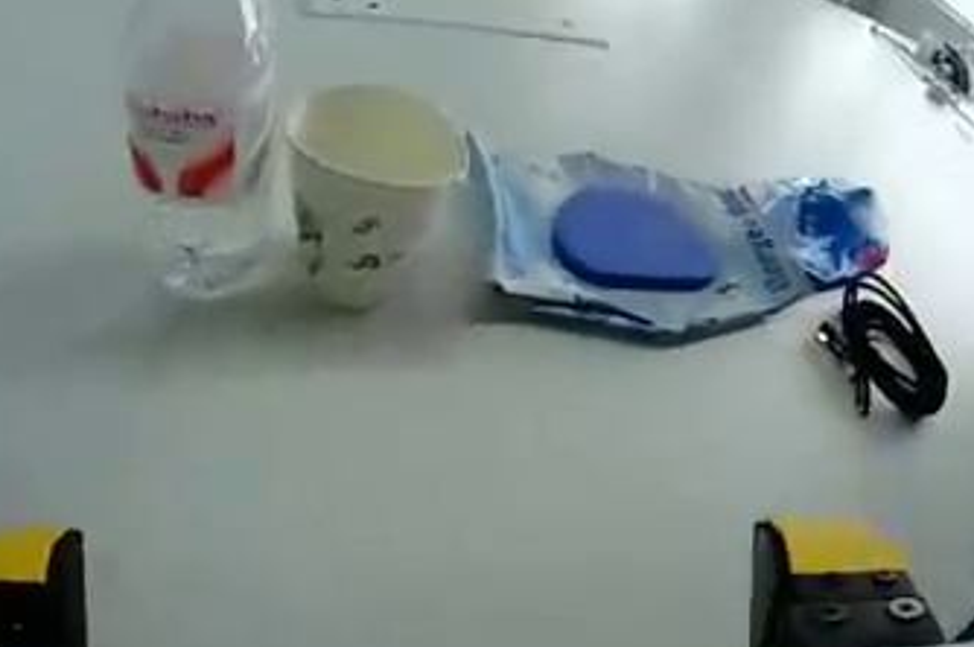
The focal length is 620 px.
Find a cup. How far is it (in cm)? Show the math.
Position in the image: (377, 155)
Edges: (371, 86), (390, 289)
Apparent size = sqrt((390 - 371)^2 + (289 - 86)^2) = 204 px
Physical size: about 8.9 cm
Depth = focal length * physical size / apparent size = 620 * 8.9 / 204 = 27.0 cm
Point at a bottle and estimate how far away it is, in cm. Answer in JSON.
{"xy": [202, 103], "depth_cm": 19.3}
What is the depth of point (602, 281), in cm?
31.5
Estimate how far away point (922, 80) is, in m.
0.99
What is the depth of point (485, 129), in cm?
40.7
